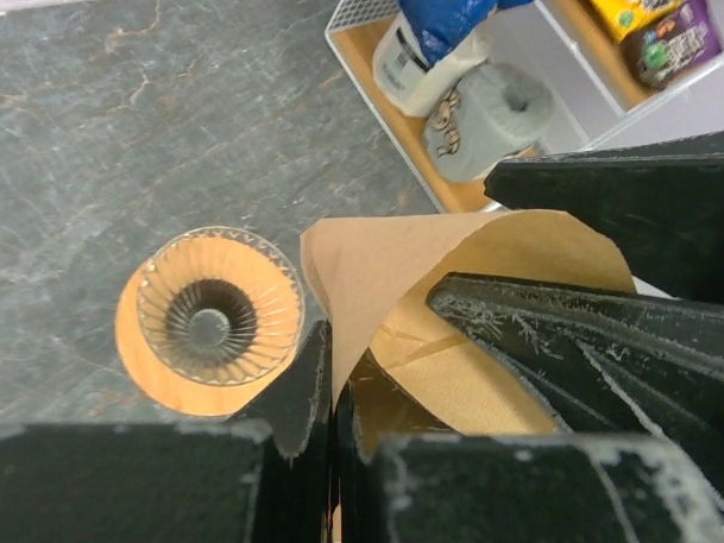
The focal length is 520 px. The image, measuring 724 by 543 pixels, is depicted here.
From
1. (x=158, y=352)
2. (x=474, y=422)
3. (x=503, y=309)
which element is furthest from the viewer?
(x=158, y=352)

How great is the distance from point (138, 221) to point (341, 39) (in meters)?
0.349

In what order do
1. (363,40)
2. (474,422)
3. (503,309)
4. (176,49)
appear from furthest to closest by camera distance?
1. (363,40)
2. (176,49)
3. (474,422)
4. (503,309)

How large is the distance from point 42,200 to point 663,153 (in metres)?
0.488

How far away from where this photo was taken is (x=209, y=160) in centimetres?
53.2

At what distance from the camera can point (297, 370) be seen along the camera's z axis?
0.103 meters

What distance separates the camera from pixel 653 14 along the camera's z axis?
1.437ft

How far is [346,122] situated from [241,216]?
187mm

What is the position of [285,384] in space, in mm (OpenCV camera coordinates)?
(-14, 21, 96)

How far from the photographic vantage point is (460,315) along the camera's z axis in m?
0.136

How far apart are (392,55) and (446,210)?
7.60 inches

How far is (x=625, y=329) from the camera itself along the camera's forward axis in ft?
0.356

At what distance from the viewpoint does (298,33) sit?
63.3cm

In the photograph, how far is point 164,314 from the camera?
327 mm

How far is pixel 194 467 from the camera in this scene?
31 mm

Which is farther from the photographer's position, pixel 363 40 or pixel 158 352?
pixel 363 40

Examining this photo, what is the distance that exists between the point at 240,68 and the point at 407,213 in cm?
25.6

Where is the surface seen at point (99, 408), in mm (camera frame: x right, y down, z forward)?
(-221, 115, 420)

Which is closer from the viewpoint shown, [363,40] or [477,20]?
[477,20]

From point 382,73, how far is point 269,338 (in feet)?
1.335

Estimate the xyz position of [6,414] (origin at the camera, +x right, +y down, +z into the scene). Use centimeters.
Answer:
(-28.2, 11.3, 39.3)

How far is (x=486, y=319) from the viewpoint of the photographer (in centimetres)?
13.1
